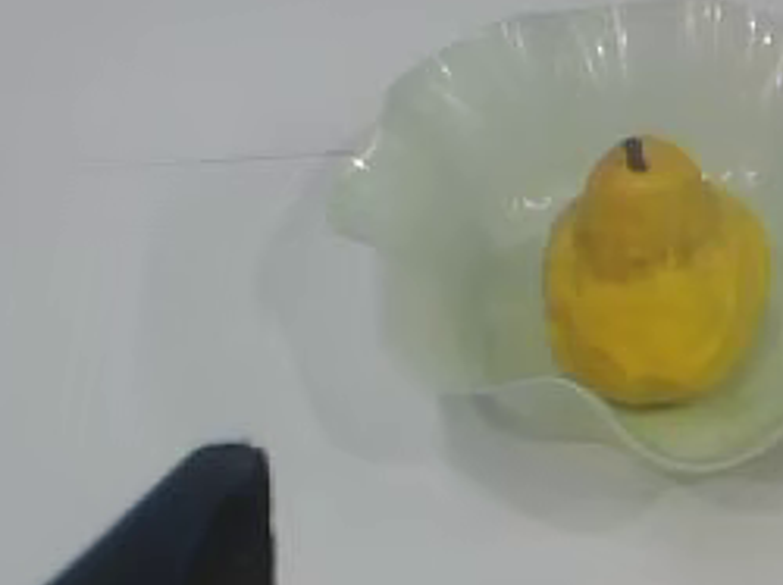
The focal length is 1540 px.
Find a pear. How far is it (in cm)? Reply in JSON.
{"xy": [656, 279], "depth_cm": 43.0}
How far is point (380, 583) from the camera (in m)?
0.414
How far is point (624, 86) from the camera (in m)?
0.545
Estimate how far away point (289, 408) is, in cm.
46.4
